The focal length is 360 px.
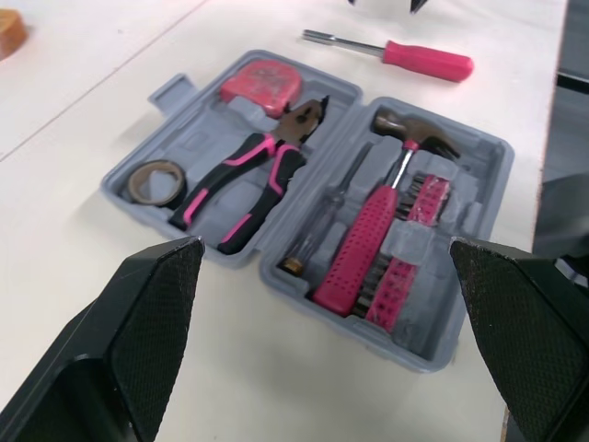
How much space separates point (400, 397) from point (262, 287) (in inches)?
3.86

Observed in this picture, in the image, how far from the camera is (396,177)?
0.267 meters

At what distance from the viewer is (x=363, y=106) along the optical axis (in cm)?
30.4

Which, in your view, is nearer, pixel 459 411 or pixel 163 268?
pixel 163 268

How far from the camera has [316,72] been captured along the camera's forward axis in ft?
1.060

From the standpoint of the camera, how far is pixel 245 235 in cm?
23.3

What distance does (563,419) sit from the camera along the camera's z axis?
0.062m

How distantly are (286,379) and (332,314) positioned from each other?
4.3 centimetres

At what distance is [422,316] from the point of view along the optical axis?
0.710 ft

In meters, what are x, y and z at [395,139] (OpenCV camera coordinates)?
(0.075, -0.063, 0.288)

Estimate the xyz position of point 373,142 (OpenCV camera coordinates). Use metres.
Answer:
(0.057, -0.060, 0.287)

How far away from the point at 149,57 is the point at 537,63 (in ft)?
1.318

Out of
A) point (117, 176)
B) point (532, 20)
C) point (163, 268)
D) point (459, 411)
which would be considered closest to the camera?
point (163, 268)

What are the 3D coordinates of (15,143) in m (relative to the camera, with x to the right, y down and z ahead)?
(-0.229, -0.060, 0.283)

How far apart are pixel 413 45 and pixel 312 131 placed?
16.2 cm

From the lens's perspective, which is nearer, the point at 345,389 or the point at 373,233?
the point at 345,389

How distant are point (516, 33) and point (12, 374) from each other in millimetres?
546

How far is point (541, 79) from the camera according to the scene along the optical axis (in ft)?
1.210

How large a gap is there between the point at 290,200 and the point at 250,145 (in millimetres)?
57

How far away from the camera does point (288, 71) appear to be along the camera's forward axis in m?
0.319

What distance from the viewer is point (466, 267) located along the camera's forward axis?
96 mm

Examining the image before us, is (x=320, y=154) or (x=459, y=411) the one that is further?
(x=320, y=154)

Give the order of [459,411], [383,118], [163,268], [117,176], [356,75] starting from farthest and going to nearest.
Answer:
[356,75], [383,118], [117,176], [459,411], [163,268]
